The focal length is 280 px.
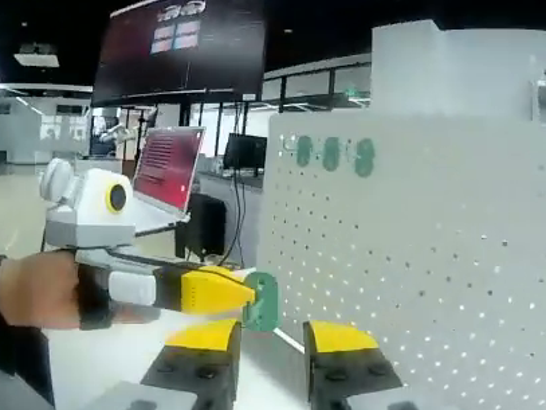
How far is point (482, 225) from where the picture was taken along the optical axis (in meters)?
0.22

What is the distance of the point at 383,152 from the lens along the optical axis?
30.5 cm

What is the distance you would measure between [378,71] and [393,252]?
9.801 feet

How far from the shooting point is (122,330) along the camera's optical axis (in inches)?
15.75

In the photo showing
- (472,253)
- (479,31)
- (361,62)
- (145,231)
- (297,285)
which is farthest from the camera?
(361,62)

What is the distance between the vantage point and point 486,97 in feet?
6.34

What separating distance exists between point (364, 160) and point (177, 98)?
1.756 ft

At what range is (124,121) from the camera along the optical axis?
14.907 feet

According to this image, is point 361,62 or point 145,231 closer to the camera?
point 145,231

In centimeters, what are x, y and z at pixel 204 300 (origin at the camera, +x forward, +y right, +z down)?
(16.9, -4.3, 6.1)

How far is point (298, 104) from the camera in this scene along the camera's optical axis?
4427 millimetres

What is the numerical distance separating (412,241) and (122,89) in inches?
32.41

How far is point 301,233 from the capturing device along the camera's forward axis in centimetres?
41.6

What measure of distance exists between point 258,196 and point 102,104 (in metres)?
1.78

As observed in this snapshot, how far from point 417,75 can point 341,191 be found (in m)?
2.77

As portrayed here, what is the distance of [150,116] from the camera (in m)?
4.04

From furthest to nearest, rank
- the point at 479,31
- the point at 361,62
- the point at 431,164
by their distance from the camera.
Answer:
the point at 361,62
the point at 479,31
the point at 431,164

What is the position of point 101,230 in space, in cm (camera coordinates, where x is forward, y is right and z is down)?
(19.1, -13.3, 2.2)

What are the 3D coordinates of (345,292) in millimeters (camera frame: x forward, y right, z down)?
(357, 96, 117)

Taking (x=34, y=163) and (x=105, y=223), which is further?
(x=34, y=163)

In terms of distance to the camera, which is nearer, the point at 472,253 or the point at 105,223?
the point at 105,223

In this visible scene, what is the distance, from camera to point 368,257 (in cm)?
32.9

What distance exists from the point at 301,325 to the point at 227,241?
231.6 cm
